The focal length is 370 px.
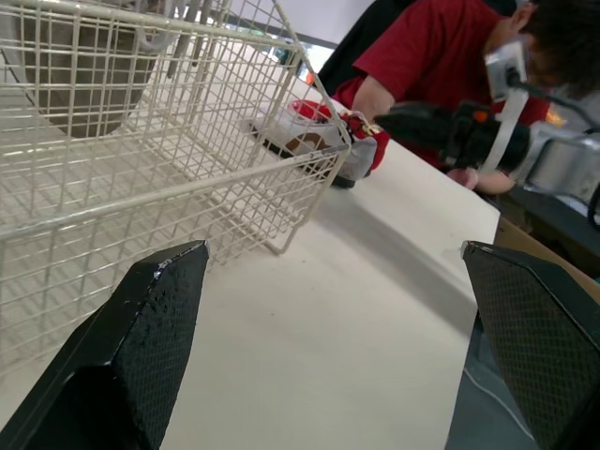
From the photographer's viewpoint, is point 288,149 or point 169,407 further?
point 288,149

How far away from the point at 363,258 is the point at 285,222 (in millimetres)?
93

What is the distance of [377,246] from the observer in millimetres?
381

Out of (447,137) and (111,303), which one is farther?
(447,137)

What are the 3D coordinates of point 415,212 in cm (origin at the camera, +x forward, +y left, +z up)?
(49.1, -15.0, 1.7)

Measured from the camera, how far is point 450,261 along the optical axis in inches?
16.85

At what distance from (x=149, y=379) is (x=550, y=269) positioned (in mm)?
80

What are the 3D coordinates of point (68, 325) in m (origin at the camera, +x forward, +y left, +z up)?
(0.180, 0.115, -0.049)

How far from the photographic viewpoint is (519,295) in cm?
7.6

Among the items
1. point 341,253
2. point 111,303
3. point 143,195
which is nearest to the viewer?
point 111,303

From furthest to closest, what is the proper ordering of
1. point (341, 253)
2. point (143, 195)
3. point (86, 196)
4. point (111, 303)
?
point (341, 253)
point (86, 196)
point (143, 195)
point (111, 303)

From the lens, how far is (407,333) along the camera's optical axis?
0.973 feet

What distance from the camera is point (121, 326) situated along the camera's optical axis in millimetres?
61

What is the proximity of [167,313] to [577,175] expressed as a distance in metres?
0.388

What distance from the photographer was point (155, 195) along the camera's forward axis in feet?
0.433

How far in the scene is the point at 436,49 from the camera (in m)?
0.861

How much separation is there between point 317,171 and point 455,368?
0.617 feet

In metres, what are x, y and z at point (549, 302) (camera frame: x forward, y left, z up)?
(0.067, -0.045, -0.014)

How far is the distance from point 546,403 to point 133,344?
0.244ft

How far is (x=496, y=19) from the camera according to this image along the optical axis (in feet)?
2.733

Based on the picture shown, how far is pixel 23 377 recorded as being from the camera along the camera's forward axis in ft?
0.519

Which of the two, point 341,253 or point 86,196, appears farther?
point 341,253

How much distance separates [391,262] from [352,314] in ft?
0.332
